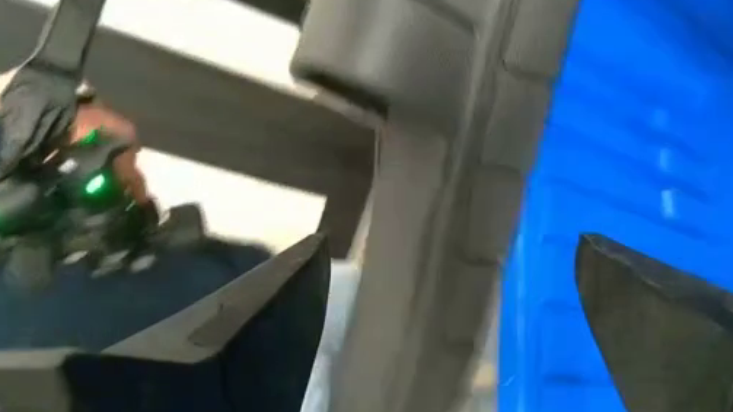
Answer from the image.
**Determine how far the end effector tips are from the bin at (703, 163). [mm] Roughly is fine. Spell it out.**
two hundred ninety-seven millimetres

